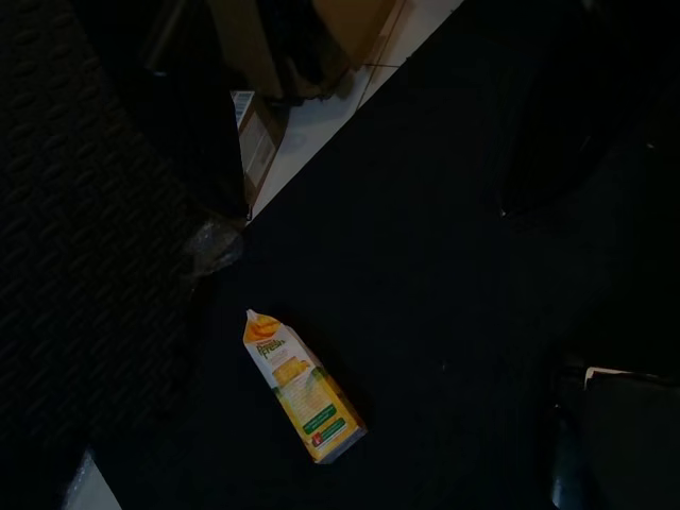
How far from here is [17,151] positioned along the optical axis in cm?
50.7

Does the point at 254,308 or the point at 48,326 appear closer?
the point at 48,326

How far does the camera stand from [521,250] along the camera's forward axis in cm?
64.9

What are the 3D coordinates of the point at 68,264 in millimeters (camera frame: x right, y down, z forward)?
(-357, 5, 545)

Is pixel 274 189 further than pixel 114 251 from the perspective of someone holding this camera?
Yes

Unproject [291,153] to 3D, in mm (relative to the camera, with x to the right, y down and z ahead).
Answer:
(-98, -207, 818)

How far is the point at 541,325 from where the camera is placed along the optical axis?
597mm

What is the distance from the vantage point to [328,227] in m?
0.73

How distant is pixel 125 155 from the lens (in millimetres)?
606

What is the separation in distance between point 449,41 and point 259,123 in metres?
0.42

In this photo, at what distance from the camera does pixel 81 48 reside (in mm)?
566

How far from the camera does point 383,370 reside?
0.61m

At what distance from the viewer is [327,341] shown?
0.65 meters

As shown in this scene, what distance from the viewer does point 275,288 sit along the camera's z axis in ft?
2.32

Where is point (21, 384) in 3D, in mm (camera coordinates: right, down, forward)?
(-389, 150, 506)

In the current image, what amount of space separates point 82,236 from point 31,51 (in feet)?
0.77

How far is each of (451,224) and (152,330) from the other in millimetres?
491

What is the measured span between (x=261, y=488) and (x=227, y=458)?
6.7cm

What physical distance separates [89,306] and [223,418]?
24.8cm

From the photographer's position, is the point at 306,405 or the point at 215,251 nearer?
the point at 306,405

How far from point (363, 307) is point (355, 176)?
0.25 metres
